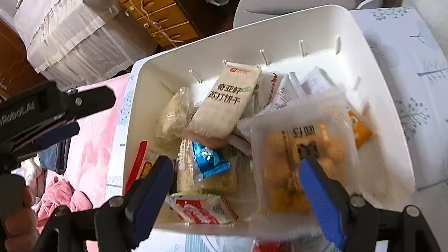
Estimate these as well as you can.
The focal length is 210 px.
The distance separating the beige cracker pack at (225, 103) and the blue-ended pack at (208, 158) is roughly 7.1 cm.
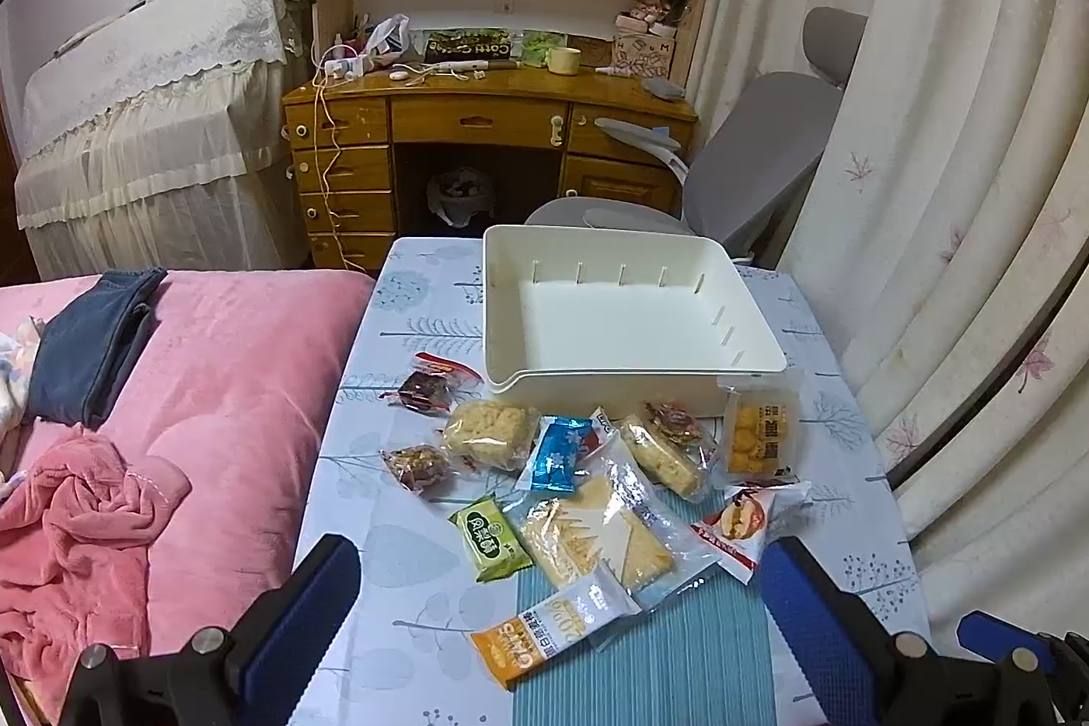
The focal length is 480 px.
The distance separating the red-white bag at (745, 520) and the blue pack at (558, 454) is roughly 17.4 cm.
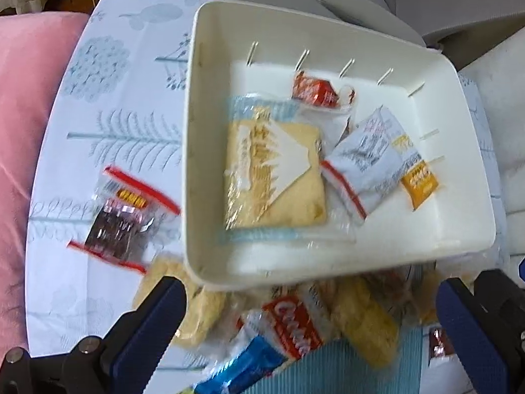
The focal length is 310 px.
The distance separating the blue wrapper at (241, 371) and the large yellow cracker pack at (274, 175) is roughly 17.6 cm.
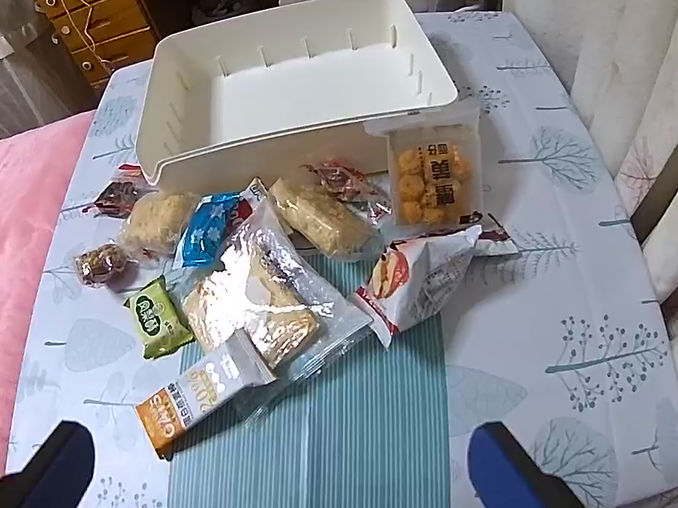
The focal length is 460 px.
The distance separating the biscuit bag at (430, 178) and the green pack at (158, 317) is roughly 27.7 cm.
